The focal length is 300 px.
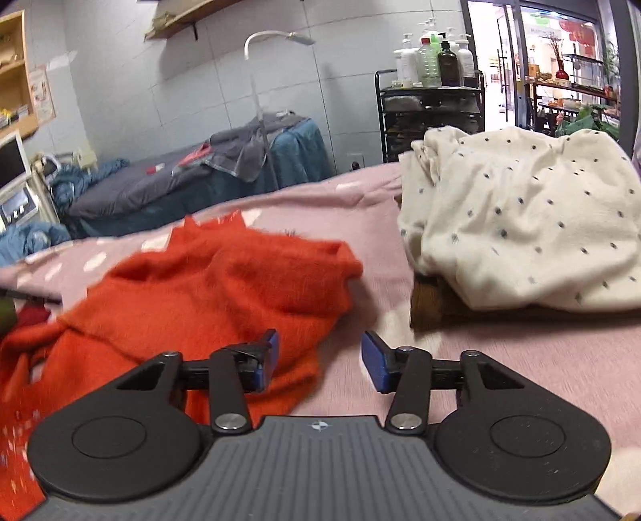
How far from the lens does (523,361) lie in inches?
4.87

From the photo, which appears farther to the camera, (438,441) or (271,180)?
(271,180)

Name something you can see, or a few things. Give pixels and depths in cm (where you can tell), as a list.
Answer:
- pink spotted bedspread (534, 350): 12.5 cm
- brown folded garment (429, 305): 17.5 cm
- orange knitted garment (208, 289)

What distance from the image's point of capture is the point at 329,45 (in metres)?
1.118

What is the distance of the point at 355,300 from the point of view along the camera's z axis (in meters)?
0.253

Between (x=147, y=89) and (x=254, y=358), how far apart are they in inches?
86.40

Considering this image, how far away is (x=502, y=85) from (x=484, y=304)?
4161 mm

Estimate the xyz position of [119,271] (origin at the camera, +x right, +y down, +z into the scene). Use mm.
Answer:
(-318, 11, 391)

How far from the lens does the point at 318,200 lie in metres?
0.431

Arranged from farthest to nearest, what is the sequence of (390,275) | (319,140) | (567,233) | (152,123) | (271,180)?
(152,123), (319,140), (271,180), (390,275), (567,233)

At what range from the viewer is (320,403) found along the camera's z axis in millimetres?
184

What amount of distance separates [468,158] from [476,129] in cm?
79.2

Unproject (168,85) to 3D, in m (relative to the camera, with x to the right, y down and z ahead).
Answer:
(-0.983, -1.136, 1.460)

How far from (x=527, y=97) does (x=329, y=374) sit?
399.5 centimetres

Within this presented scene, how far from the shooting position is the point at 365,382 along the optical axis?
18.7 cm

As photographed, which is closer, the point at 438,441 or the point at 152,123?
the point at 438,441

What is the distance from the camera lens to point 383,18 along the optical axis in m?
0.965

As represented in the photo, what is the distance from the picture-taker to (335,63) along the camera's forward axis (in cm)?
116.9
